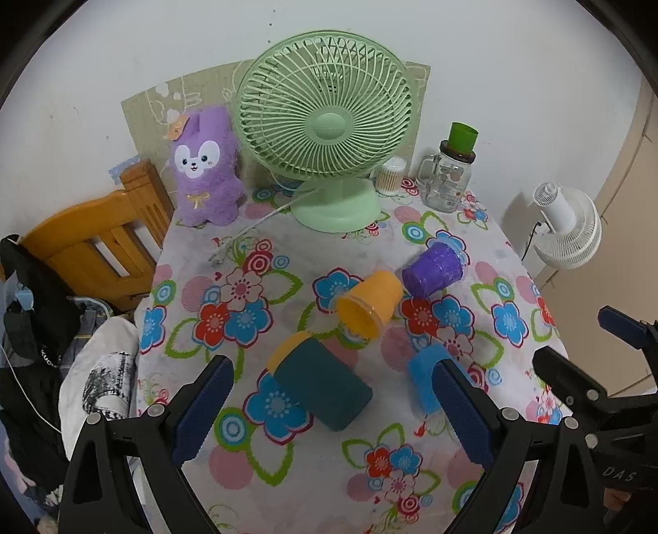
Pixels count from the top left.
Q1. open gripper how much for the purple cup, in cm? Reply in plain English.
A1. About 5.8 cm, judging by the image.

Q2. How far are the purple cup at 437,268 and the green desk fan at 325,104 from each other, in cm? Reply in plain English.
A2. Roughly 25.5 cm in a straight line.

Q3. What depth does the camera see the purple cup at, in cm? Reply in plain English.
A3. Maybe 33.2 cm.

